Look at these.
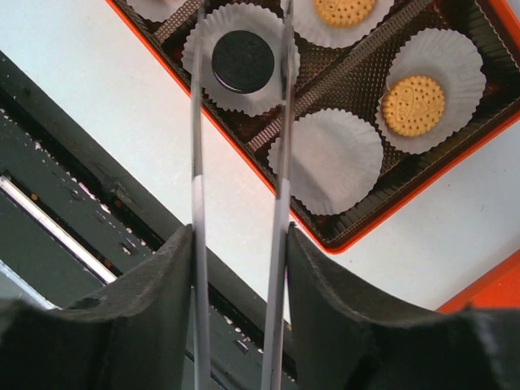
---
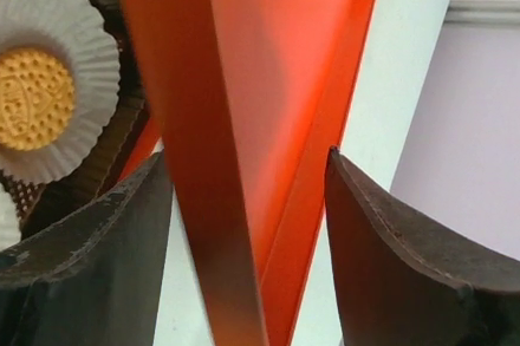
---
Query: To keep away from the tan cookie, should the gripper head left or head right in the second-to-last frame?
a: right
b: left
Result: b: left
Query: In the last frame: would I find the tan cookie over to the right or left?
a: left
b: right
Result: a: left
